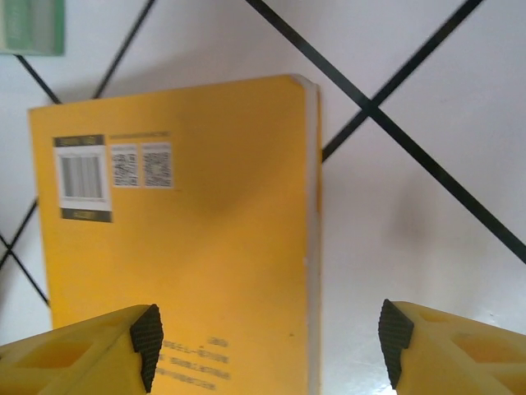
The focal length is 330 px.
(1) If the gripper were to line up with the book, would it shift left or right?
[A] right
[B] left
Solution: B
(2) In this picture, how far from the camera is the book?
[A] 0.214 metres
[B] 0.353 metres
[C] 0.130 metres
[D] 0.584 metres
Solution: C
